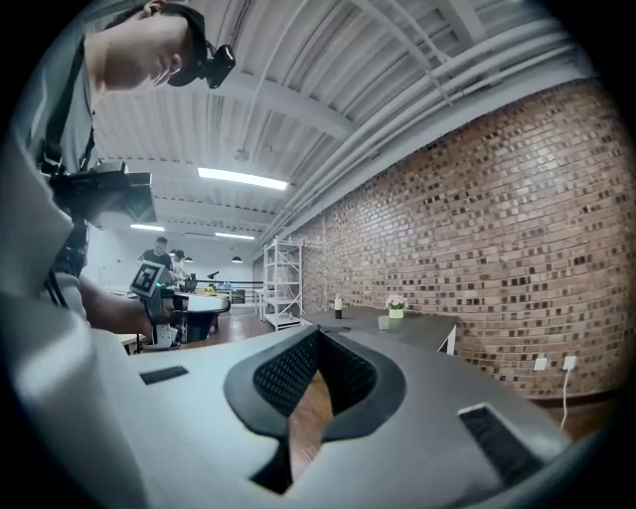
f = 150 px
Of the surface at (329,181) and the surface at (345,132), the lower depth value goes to the surface at (345,132).
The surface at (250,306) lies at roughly 4.82 meters from the camera.
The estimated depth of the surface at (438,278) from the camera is 1.07 meters.
